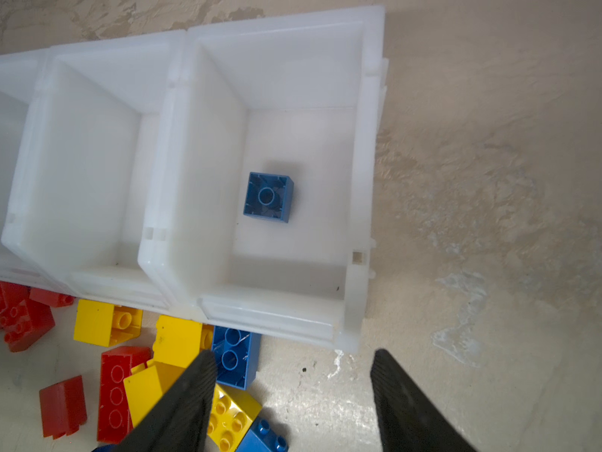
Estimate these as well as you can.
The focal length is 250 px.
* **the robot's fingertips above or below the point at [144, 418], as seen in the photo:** above
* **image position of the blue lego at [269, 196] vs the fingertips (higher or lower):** higher
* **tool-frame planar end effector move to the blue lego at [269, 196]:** left: 0.8 inches and up: 0.7 inches
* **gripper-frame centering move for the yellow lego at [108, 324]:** left: 6.1 inches and down: 3.0 inches
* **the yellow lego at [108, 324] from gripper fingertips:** 7.7 inches
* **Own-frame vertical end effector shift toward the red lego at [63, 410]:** down
